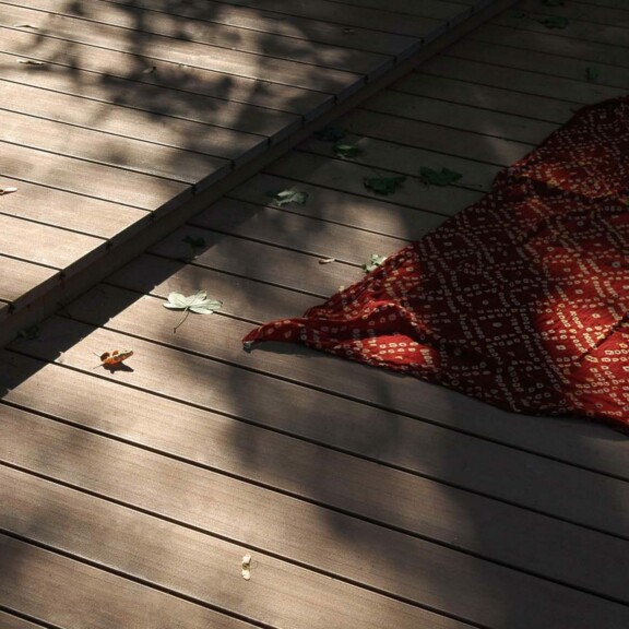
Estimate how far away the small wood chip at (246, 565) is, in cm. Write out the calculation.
Opposite edges: (247, 553), (245, 580)
Physical size: about 4.8 cm
Size in the image = sqrt((247 - 245)^2 + (580 - 553)^2) = 27 px
Focal length: about 1100 px
Depth = focal length * physical size / size in the image = 1100 * 4.8 / 27 = 195.6 cm
